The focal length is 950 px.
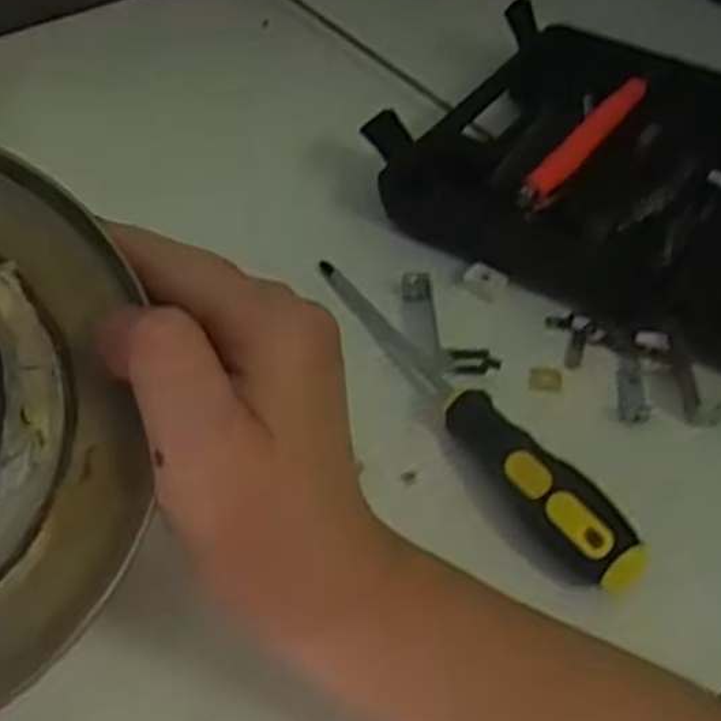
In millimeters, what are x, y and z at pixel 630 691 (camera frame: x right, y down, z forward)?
(82, 101, 283)

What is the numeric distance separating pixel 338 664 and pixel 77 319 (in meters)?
0.112

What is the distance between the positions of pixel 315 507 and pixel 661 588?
21.8 cm

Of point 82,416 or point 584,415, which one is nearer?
point 82,416

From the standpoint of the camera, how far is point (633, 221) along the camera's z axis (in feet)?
1.617

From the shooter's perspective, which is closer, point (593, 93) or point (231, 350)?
point (231, 350)

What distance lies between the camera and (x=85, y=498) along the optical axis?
0.229 m

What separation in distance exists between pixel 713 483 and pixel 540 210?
168mm

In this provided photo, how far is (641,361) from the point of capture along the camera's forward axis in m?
0.437

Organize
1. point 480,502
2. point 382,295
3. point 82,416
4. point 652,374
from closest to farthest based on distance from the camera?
point 82,416
point 480,502
point 652,374
point 382,295

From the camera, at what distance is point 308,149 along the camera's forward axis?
56.0cm

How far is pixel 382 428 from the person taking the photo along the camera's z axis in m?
0.415

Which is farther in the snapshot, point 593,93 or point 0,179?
point 593,93

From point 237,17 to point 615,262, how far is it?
0.338m

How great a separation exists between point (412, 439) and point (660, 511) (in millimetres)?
113

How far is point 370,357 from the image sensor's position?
444mm

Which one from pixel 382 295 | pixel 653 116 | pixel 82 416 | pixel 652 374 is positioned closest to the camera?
pixel 82 416

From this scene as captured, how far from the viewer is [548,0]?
2.262 ft

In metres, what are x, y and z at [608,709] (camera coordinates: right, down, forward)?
(0.076, 0.106, 0.284)

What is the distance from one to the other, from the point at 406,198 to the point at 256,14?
9.90 inches

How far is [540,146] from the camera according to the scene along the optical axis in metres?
0.516

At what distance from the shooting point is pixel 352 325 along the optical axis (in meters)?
0.459

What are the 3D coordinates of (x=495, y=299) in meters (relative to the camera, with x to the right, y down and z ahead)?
(0.067, -0.031, 0.471)
